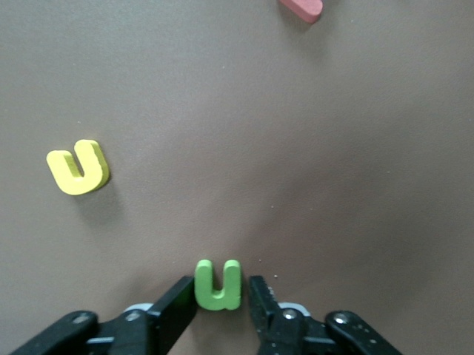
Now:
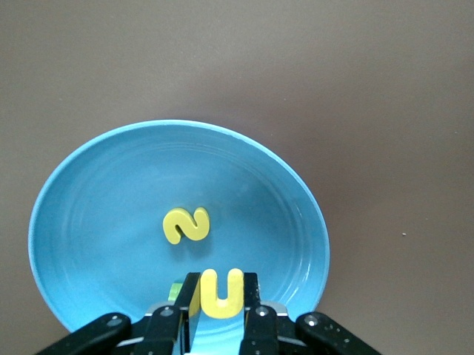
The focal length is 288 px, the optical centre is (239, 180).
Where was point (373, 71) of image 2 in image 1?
[111, 252]
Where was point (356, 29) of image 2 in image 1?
[72, 215]
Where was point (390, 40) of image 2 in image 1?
[116, 215]
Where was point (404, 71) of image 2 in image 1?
[148, 242]
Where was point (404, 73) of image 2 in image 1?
[148, 245]
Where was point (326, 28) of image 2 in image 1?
[37, 223]
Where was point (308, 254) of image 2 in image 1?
out of view
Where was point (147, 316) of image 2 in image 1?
on the gripper
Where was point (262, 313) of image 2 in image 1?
on the gripper
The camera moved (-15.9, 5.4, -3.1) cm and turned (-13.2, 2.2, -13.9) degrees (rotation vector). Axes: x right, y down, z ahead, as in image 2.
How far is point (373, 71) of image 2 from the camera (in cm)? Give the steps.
Match in image 1: (111, 252)
Lens distortion: small
Corrected for the turn = (111, 252) rotated by (13.2, -2.2, 13.9) degrees = (94, 152)
Parallax in x = 94 − 373 = -279 px
Pixels from centre = 94 − 239 = -145 px
Depth = (focal length × move right − pixels from centre × move ahead) ÷ parallax = (288 × (-15.9) − (-145) × (-3.1)) ÷ (-279) = (-4579.2 − 449.5) ÷ (-279) = -5028.7 ÷ (-279) = 18.0 cm
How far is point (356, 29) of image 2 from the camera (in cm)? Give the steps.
Match in image 1: (72, 215)
Lens distortion: small
Corrected for the turn = (72, 215) rotated by (13.2, -2.2, 13.9) degrees = (59, 105)
Parallax in x = 59 − 356 = -297 px
Pixels from centre = 59 − 239 = -180 px
Depth = (focal length × move right − pixels from centre × move ahead) ÷ parallax = (288 × (-15.9) − (-180) × (-3.1)) ÷ (-297) = (-4579.2 − 558) ÷ (-297) = -5137.2 ÷ (-297) = 17.3 cm
